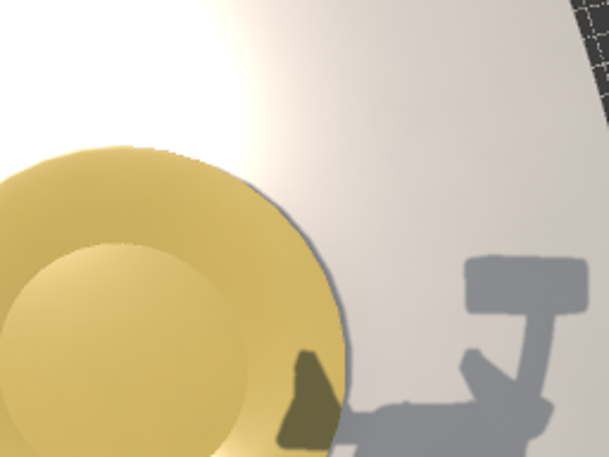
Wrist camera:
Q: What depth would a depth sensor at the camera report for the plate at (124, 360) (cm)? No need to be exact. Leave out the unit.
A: 38
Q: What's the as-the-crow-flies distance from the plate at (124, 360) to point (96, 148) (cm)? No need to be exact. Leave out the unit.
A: 12
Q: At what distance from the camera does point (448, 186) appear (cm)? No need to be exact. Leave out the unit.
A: 40
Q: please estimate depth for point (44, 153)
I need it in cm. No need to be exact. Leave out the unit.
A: 37
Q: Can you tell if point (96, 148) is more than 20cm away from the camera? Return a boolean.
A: True
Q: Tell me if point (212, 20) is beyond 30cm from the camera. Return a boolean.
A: True
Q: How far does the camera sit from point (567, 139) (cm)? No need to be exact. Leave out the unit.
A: 41
